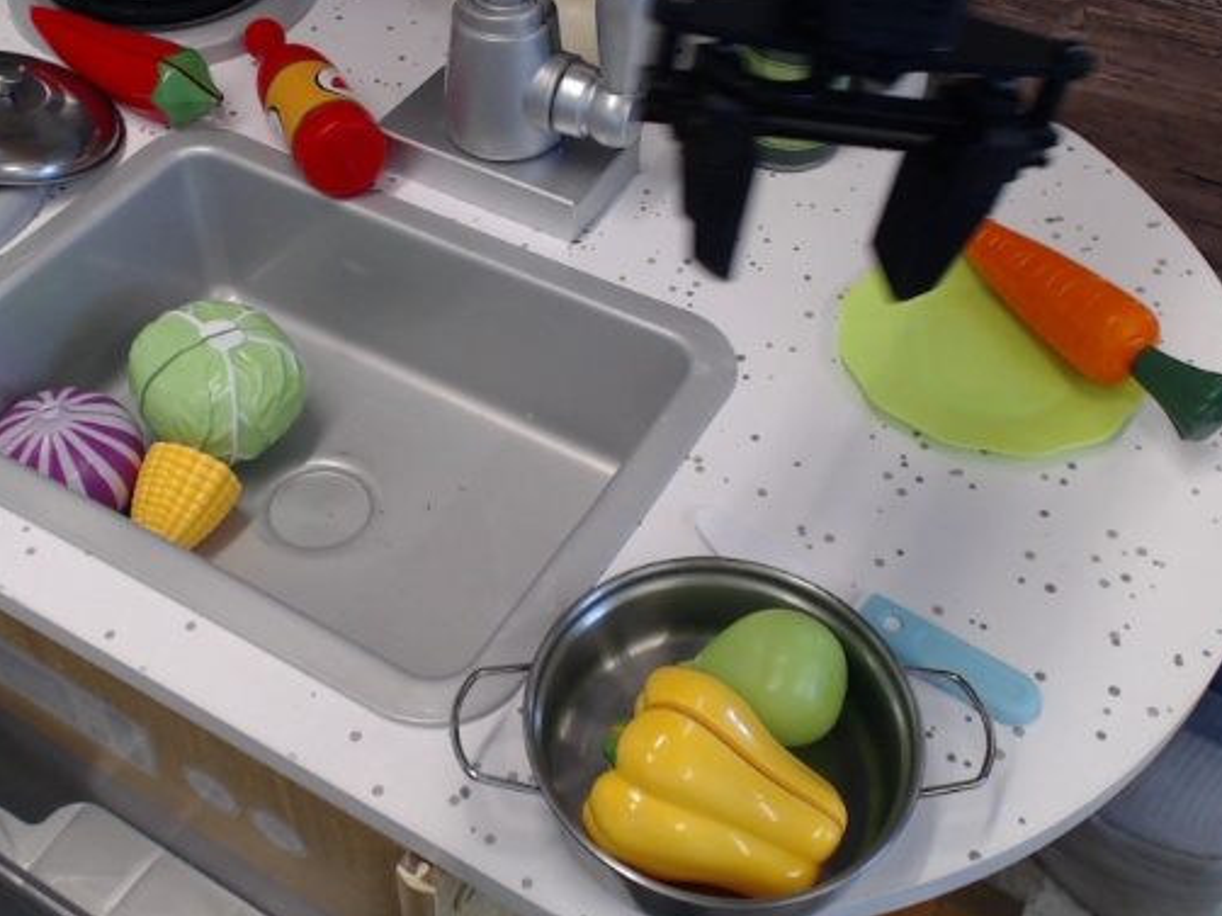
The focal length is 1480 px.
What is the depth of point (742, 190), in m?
0.343
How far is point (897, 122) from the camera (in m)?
0.344
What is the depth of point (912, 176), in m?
0.368
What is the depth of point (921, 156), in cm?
36.3
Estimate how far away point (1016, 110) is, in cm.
34.3
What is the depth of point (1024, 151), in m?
0.350
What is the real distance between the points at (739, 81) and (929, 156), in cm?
5.7
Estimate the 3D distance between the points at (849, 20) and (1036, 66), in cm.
4.7
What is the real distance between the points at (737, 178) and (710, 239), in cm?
1.8
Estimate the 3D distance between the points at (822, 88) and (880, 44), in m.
0.023
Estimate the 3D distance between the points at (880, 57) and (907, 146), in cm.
3.2
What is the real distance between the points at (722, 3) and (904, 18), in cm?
4.0
